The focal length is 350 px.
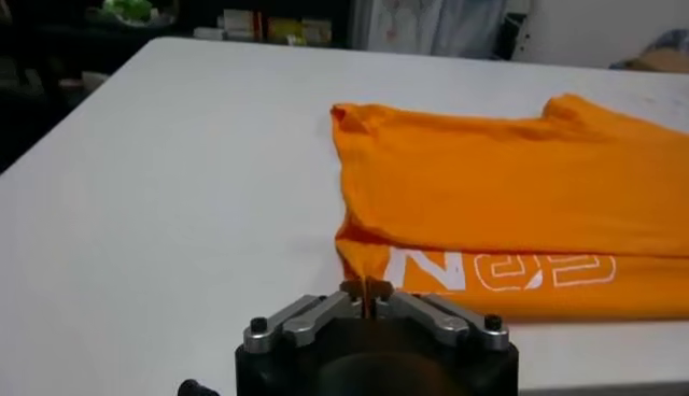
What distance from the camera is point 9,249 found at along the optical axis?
252 mm

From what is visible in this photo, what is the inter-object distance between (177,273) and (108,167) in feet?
0.52

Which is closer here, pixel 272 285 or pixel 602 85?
pixel 272 285

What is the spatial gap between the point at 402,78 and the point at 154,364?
51.8cm

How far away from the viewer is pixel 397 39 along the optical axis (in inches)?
62.96

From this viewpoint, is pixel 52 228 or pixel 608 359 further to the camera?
pixel 52 228

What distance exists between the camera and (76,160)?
33.6 centimetres

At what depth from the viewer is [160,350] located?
0.682ft

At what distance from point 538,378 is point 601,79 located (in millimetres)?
687

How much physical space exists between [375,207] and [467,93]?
0.34m

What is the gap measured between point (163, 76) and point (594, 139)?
23.36 inches

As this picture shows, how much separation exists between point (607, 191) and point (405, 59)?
0.41 meters

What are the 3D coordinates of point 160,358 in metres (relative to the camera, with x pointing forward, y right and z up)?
(0.204, -0.109, -0.092)

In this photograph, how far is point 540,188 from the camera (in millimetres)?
370

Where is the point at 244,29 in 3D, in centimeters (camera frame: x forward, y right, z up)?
(172.1, -50.4, 84.0)

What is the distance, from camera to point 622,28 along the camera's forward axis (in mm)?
1980

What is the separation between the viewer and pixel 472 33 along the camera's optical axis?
1.95 m

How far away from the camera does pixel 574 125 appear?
1.570 feet

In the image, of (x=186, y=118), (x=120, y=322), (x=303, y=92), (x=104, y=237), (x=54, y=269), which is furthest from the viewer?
(x=303, y=92)

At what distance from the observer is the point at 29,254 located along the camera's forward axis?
0.821ft

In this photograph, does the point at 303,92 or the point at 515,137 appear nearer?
the point at 515,137

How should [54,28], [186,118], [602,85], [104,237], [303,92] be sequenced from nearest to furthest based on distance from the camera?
[104,237] → [186,118] → [303,92] → [602,85] → [54,28]

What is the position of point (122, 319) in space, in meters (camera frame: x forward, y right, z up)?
(0.220, -0.142, -0.074)
